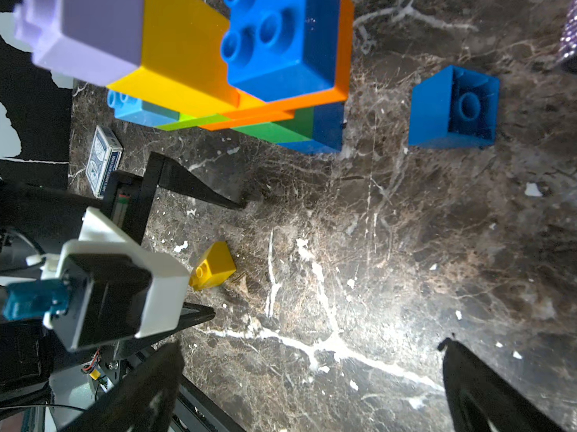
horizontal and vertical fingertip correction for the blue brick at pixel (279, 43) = left: 9 mm, then up: 93 mm
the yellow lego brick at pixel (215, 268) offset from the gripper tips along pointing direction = 132 mm
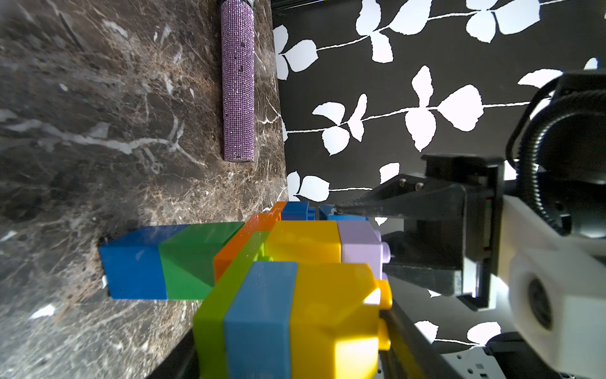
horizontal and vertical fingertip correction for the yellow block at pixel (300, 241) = right: 1 mm, then up: 16 mm
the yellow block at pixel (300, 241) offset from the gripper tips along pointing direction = 20 mm
